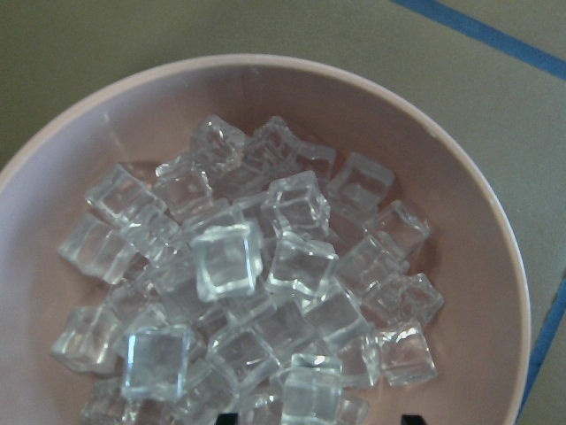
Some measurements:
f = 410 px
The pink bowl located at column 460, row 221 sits 6.4 inches from the camera.
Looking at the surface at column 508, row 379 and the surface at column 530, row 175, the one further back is the surface at column 530, row 175.
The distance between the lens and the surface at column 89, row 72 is 8.5 inches.
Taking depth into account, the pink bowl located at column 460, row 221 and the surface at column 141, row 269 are 5.3 inches apart.
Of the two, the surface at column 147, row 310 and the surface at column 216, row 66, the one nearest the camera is the surface at column 216, row 66.
